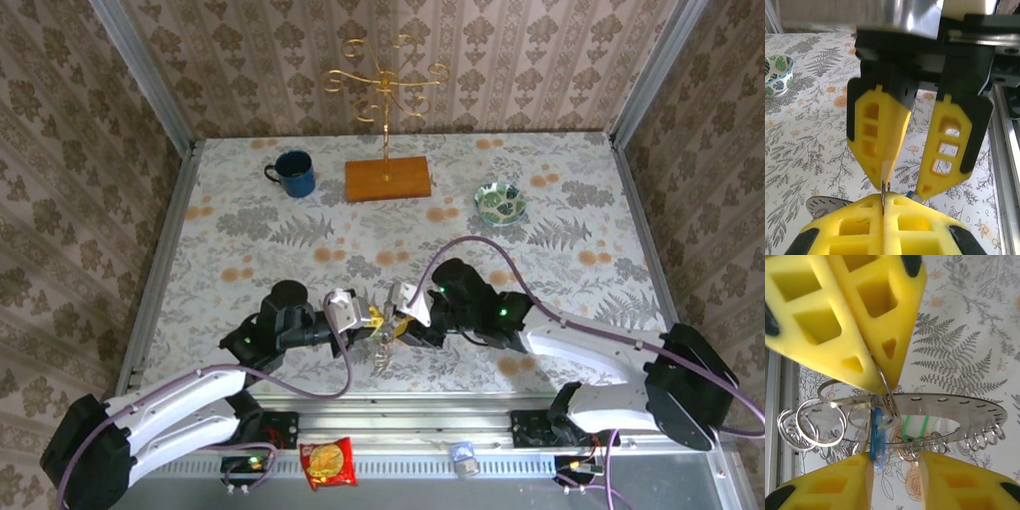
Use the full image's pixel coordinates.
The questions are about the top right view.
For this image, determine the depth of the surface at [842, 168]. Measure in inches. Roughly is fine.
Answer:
11 in
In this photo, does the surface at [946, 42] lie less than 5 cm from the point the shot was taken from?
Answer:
nope
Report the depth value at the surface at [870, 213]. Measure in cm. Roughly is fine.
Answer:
7 cm
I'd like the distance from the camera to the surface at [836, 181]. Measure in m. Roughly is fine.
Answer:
0.27 m
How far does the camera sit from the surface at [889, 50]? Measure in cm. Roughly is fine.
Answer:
11 cm
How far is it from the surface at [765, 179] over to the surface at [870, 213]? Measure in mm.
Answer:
277 mm
